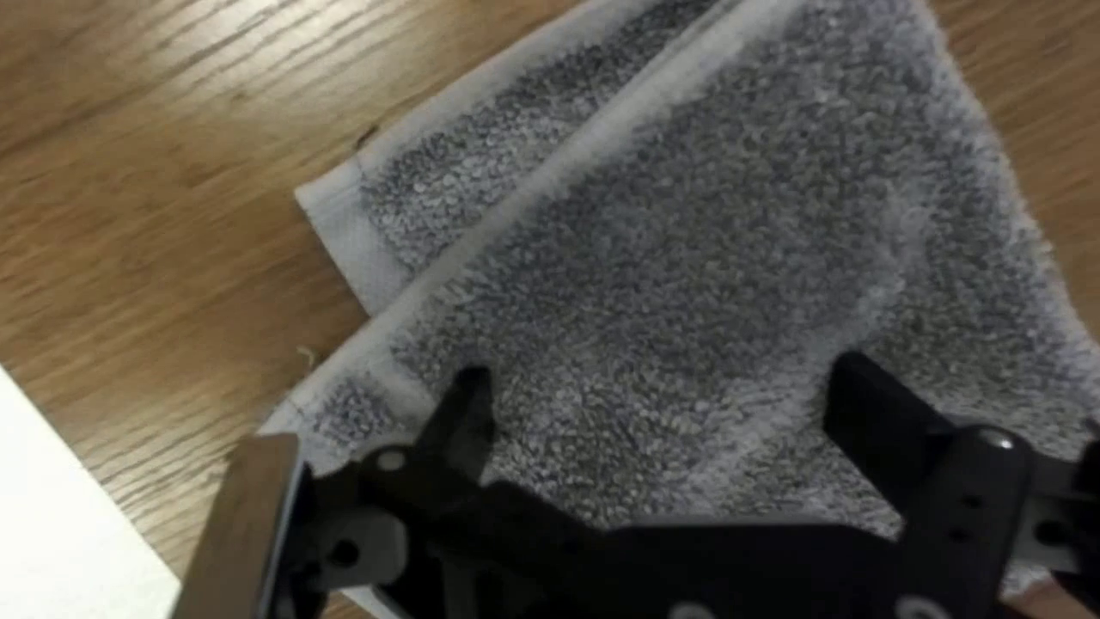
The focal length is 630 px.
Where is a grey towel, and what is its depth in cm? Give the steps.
Location: (688, 259)
Edge pixels: (338, 266), (1057, 266)
Span in the image = 1057 - 338 = 719 px
True span ~ 17.3 cm
Distance = focal length * true span / span in the image = 630 * 17.3 / 719 = 15.2 cm
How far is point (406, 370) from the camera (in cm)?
15.3
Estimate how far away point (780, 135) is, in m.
0.142
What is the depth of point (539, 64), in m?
0.139
